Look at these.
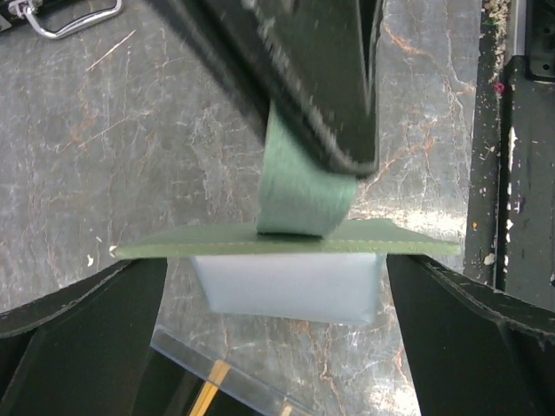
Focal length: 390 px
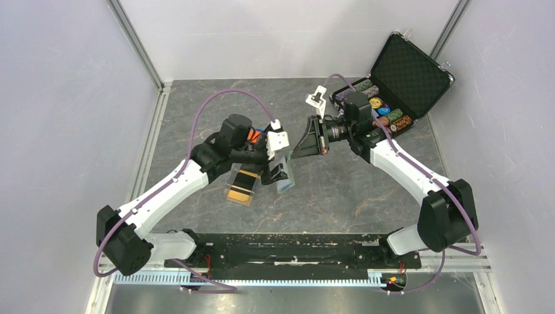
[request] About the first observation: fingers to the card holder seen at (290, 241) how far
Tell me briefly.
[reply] Around 4.1 cm to the card holder seen at (290, 241).
